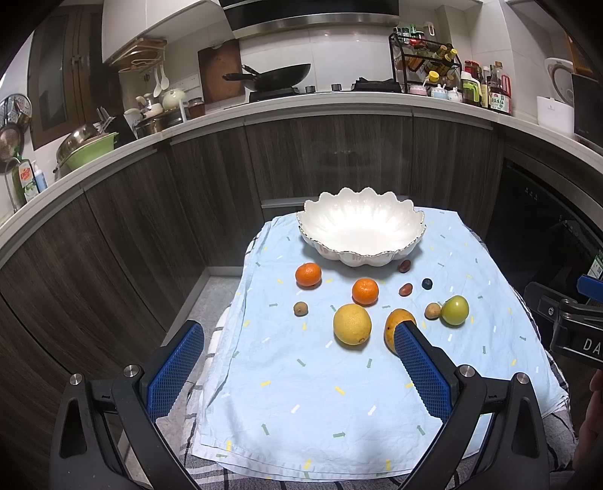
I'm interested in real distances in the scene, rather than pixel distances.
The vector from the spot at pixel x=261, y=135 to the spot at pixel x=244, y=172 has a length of 16.3 cm.
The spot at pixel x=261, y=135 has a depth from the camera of 73.2 cm.
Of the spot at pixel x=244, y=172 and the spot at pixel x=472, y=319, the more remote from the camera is the spot at pixel x=244, y=172.
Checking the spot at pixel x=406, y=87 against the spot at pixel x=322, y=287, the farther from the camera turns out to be the spot at pixel x=406, y=87.
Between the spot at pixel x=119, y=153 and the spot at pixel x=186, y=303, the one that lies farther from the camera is the spot at pixel x=186, y=303.
